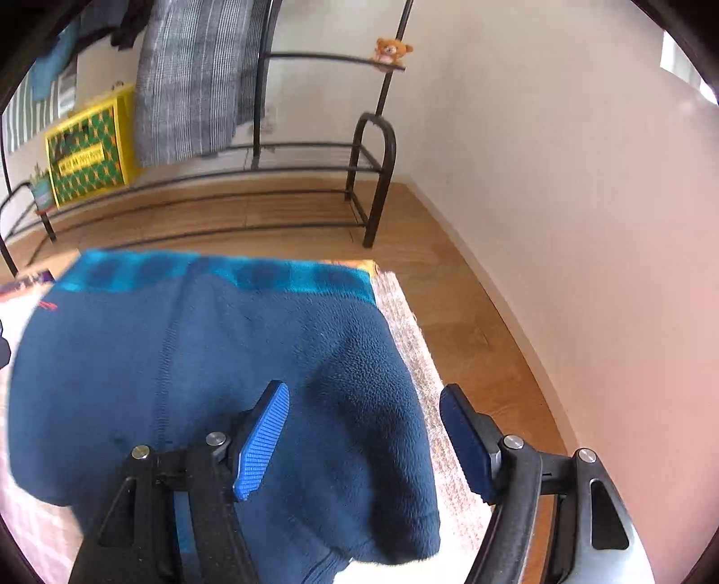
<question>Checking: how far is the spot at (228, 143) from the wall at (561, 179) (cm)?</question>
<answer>82.5 cm.</answer>
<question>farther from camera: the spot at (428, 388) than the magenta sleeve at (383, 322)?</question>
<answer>No magenta sleeve in this image.</answer>
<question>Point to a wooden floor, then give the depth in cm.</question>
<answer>(449, 278), 85.1 cm</answer>
